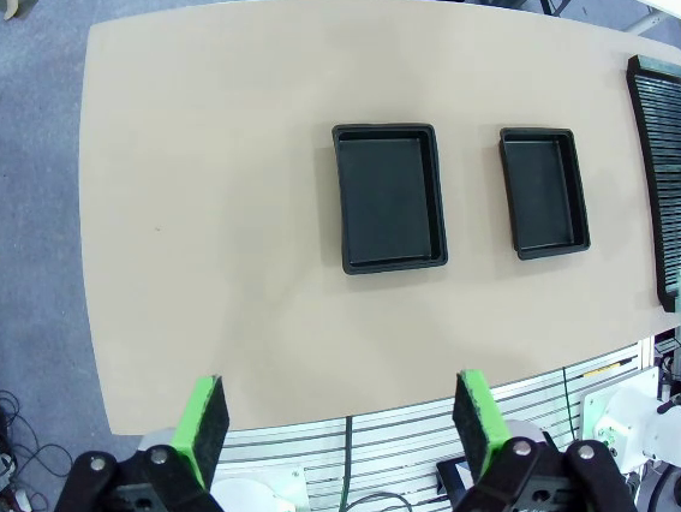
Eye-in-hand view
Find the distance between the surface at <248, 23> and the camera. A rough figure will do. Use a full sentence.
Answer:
In this image, the depth of the surface at <248, 23> is roughly 0.54 meters.
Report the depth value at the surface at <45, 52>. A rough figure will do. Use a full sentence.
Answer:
From the viewpoint of this photo, the surface at <45, 52> is 1.25 meters away.
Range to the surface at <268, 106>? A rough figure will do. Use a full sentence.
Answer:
In camera coordinates, the surface at <268, 106> has a depth of 0.55 meters.
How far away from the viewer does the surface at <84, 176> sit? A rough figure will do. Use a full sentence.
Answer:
The estimated depth of the surface at <84, 176> from the camera is 0.51 meters.
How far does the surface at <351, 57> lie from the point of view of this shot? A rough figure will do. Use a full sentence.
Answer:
The z-distance from the camera to the surface at <351, 57> is 0.56 meters.
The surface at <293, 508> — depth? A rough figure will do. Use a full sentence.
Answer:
Measured from the camera, the surface at <293, 508> is 0.67 meters away.
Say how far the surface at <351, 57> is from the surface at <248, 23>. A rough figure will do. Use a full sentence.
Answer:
In the real scene, the surface at <351, 57> and the surface at <248, 23> are separated by 0.16 meters, point to point.
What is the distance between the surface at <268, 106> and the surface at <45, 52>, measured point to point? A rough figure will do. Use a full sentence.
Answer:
The distance separating the surface at <268, 106> and the surface at <45, 52> is roughly 1.38 meters.
